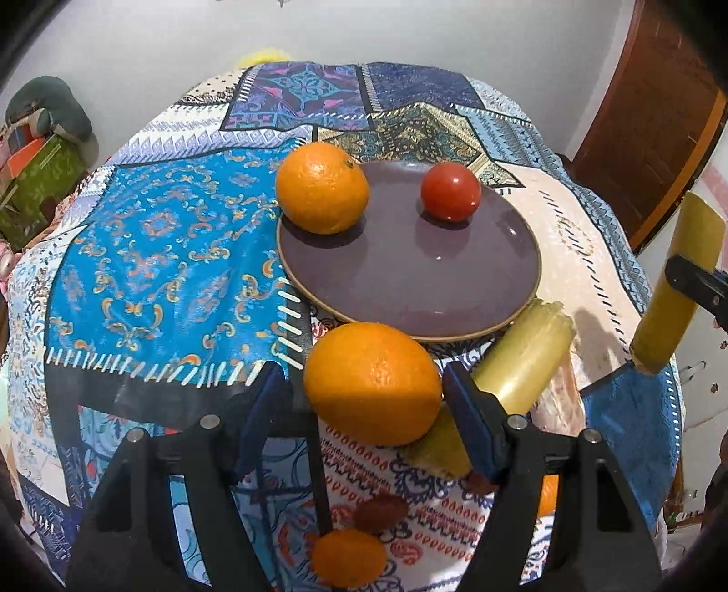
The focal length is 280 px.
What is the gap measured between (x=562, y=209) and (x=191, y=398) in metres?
0.386

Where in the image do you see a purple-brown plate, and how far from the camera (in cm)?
(410, 291), 17.6 cm

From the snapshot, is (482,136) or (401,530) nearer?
(401,530)

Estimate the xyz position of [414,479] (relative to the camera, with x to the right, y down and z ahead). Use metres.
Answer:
(0.026, 0.096, 0.120)

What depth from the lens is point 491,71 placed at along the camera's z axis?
0.995 meters

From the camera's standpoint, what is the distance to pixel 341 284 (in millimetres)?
172

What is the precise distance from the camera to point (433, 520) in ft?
0.347

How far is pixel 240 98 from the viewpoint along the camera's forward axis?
0.968 ft

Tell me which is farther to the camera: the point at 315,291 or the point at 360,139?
the point at 360,139

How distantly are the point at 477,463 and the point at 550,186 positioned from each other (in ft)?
1.146

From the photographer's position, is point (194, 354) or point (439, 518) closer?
point (439, 518)

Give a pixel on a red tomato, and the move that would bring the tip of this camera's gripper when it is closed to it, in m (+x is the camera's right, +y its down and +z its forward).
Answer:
(450, 192), offset (0.064, -0.110, 0.062)

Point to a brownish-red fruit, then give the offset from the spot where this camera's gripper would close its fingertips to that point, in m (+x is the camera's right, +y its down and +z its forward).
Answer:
[380, 512], offset (0.007, 0.066, -0.031)

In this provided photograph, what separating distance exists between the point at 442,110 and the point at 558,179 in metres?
0.200

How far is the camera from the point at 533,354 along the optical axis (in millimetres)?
116

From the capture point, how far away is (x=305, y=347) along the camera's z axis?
15.1 cm

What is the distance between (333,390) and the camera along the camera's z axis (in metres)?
0.102

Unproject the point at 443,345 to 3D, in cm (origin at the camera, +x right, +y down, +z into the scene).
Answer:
(4.7, 3.1, 16.2)

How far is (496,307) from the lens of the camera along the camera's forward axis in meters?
0.160

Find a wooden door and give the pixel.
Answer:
(650,137)

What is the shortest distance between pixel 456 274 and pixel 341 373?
121 mm
